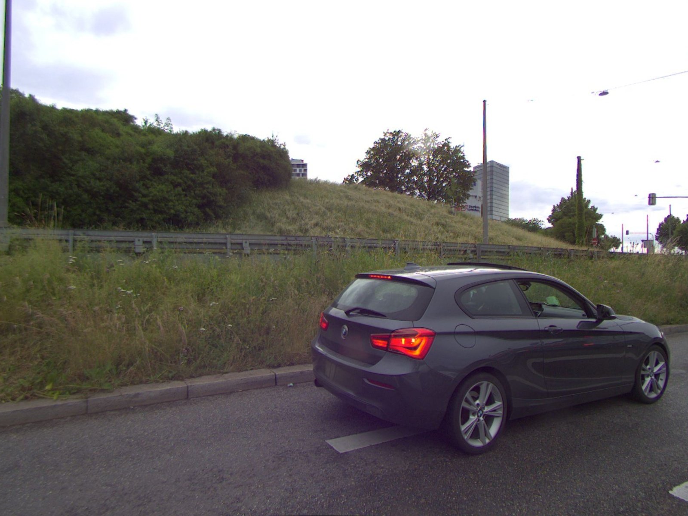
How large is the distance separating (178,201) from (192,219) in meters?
1.55

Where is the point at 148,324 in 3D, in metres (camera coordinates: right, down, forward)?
(-2.27, 0.74, 4.81)

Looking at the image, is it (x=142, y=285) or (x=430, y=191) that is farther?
(x=430, y=191)

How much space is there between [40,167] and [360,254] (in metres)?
18.5

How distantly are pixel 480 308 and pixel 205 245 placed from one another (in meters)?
5.78

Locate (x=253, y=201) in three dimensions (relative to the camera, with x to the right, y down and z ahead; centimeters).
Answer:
(-627, -371, 2879)

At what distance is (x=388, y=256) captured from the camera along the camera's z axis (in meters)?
8.71

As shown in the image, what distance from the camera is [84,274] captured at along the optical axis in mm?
6553

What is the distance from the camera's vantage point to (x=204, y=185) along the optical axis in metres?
23.6

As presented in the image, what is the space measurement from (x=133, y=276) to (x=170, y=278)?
66cm

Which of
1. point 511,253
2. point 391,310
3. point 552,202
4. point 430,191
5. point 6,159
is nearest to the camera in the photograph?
point 391,310

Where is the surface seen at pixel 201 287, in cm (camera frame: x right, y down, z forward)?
(-231, 46, 676)

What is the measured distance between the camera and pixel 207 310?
593 centimetres

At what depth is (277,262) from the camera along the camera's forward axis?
7.99 m

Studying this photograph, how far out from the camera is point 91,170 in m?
19.8

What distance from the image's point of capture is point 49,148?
19123mm

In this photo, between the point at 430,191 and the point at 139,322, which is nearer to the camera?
the point at 139,322

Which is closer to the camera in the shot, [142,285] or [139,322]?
[139,322]

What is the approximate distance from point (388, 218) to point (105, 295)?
27.9 metres

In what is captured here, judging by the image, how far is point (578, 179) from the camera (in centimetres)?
4811

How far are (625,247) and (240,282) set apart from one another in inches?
466

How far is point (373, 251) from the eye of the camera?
31.9 feet

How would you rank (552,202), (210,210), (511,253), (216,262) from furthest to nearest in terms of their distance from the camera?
(552,202), (210,210), (511,253), (216,262)
